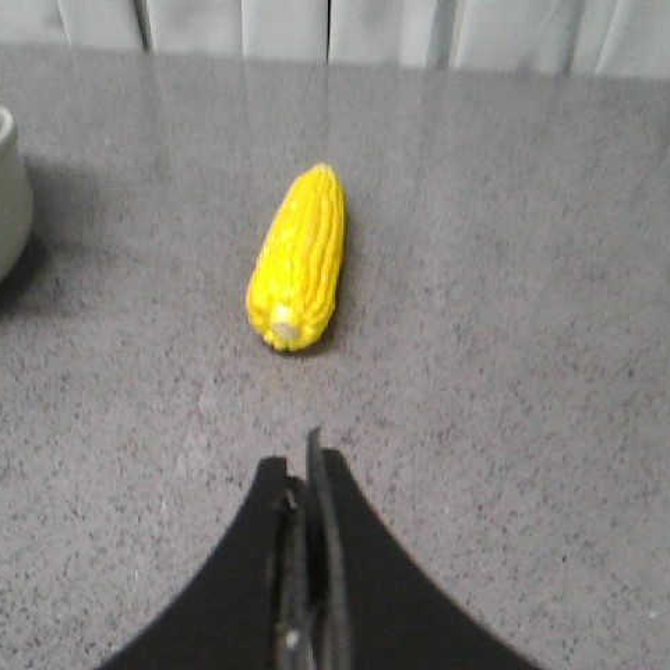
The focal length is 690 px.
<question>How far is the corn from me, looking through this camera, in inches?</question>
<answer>approximately 14.9 in</answer>
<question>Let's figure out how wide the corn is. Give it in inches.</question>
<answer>approximately 1.9 in</answer>
